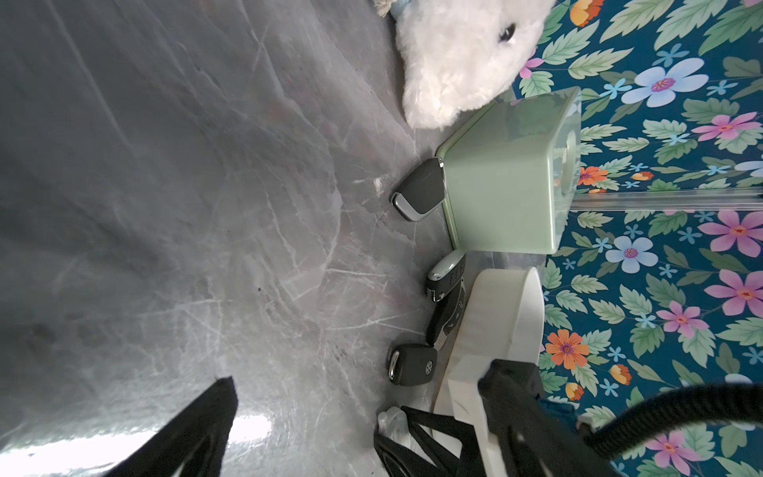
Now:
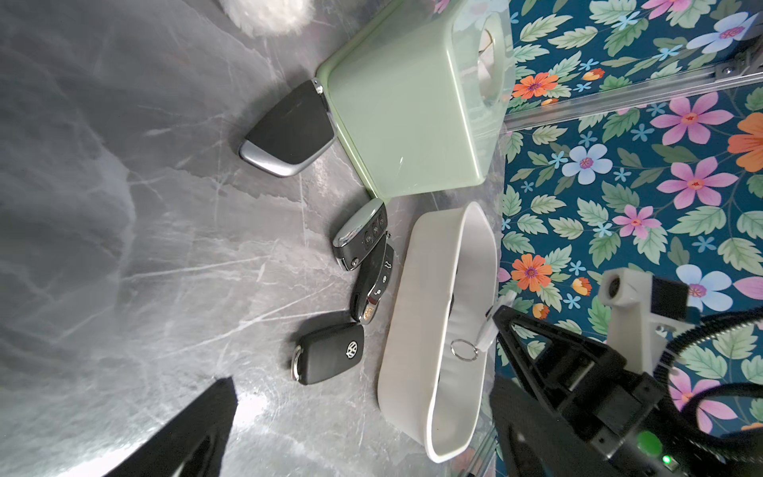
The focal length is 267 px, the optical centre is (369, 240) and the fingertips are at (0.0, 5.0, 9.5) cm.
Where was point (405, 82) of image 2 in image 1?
[509, 172]
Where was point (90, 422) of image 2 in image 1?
[293, 359]
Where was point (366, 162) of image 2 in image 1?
[456, 220]
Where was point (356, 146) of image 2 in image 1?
[452, 207]
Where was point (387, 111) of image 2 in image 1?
[488, 188]
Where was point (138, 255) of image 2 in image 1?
[335, 256]
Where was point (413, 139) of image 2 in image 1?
[503, 211]
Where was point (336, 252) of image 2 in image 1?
[429, 284]
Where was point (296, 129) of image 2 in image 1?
[425, 189]
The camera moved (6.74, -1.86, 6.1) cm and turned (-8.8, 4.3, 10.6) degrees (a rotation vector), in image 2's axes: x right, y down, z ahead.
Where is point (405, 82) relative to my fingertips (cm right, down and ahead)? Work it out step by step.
Match in image 1: (509, 172)
Lens distortion: small
With the camera's turn undone = (509, 172) rotated by (8.8, -4.3, -10.6) degrees = (473, 106)
Parallax in x = 473 - 405 = 68 px
Pixels from centre = 473 - 369 = 104 px
Depth = (focal length · move right - pixels from centre · move ahead) / parallax = (267 · 6.74 - 104 · 6.1) / 68 = (1799.58 - 634.4) / 68 = 1165.18 / 68 = 17.1 cm
Right of the camera ≈ 2.4 cm
Down from the camera ≈ -9.5 cm
Offset = (right, down, depth) - fingertips = (2.4, -9.5, 17.1) - (0.0, 5.0, 9.5) = (2.4, -14.5, 7.6) cm
If I closed now, would that point be between the fingertips? no
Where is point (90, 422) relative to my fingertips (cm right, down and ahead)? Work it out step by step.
Match in image 1: (293, 359)
Lens distortion: small
With the camera's turn undone = (293, 359) rotated by (8.8, -4.3, -10.6) degrees = (295, 328)
Parallax in x = 295 - 90 = 205 px
Pixels from centre = 295 - 369 = -74 px
Depth = (focal length · move right - pixels from centre · move ahead) / parallax = (267 · 6.74 - (-74) · 6.1) / 205 = (1799.58 - (-451.4)) / 205 = 2250.98 / 205 = 11.0 cm
Right of the camera ≈ -11.6 cm
Down from the camera ≈ 7.1 cm
Offset = (right, down, depth) - fingertips = (-11.6, 7.1, 11.0) - (0.0, 5.0, 9.5) = (-11.6, 2.1, 1.5) cm
If I closed now, would that point be between the fingertips? no
